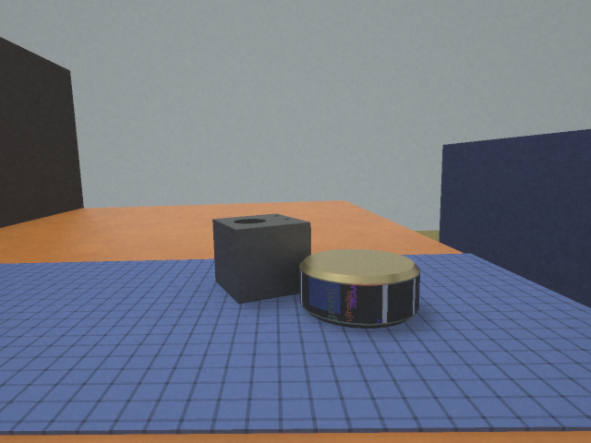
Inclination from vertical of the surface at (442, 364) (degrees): 90°
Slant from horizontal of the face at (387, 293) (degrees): 90°
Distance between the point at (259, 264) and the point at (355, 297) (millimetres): 86 mm
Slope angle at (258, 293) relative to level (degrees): 90°
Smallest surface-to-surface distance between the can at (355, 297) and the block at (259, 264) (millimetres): 4 mm
